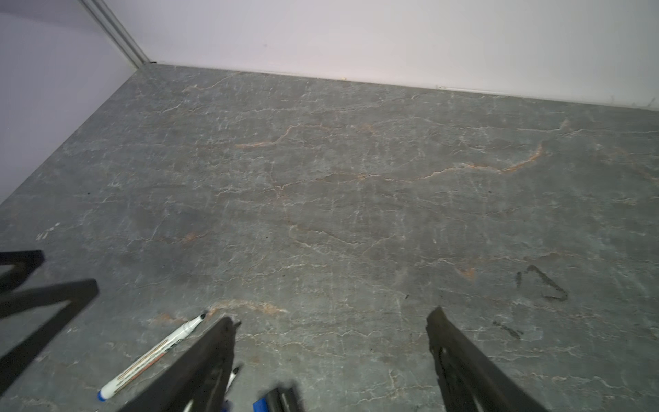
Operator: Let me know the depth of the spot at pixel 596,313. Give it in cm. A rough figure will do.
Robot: Roughly 24 centimetres.
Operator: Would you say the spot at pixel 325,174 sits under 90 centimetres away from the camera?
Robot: yep
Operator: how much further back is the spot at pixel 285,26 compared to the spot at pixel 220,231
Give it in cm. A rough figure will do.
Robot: The spot at pixel 285,26 is farther by 10 centimetres.
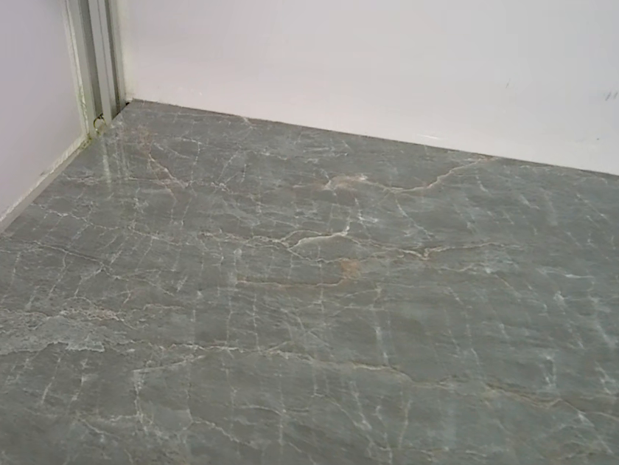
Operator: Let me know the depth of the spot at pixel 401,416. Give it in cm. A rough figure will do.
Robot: Roughly 24 centimetres.
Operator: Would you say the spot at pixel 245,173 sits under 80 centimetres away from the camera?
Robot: yep
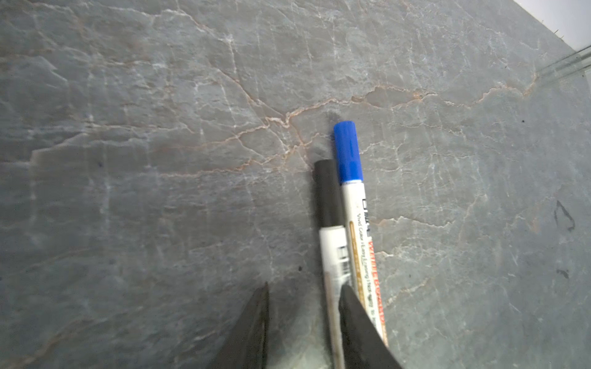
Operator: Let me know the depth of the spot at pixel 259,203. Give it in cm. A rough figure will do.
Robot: Roughly 11 centimetres.
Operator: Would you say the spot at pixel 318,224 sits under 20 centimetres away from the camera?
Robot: yep
